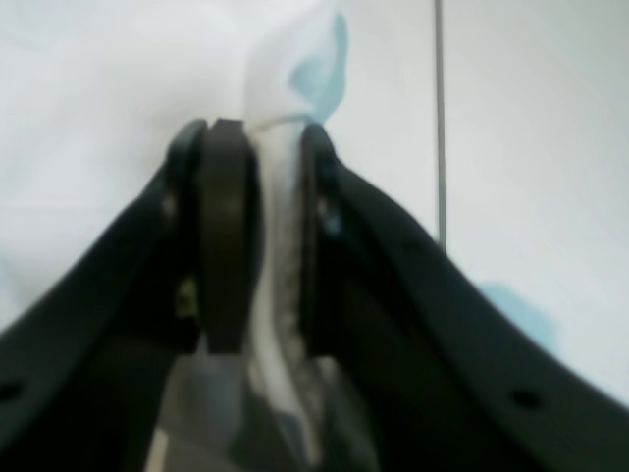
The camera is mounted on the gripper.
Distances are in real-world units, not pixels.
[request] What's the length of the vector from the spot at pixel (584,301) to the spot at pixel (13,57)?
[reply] That's roughly 0.146 metres.
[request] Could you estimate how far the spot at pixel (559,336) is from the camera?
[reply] It's roughly 0.114 metres from the lens.
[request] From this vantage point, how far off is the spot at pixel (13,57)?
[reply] About 0.132 metres from the camera.
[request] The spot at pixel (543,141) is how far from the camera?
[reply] Looks like 0.115 metres.
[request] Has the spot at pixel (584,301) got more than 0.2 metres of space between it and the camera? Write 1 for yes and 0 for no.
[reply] 0
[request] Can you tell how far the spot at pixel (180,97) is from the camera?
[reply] Roughly 0.122 metres from the viewpoint.
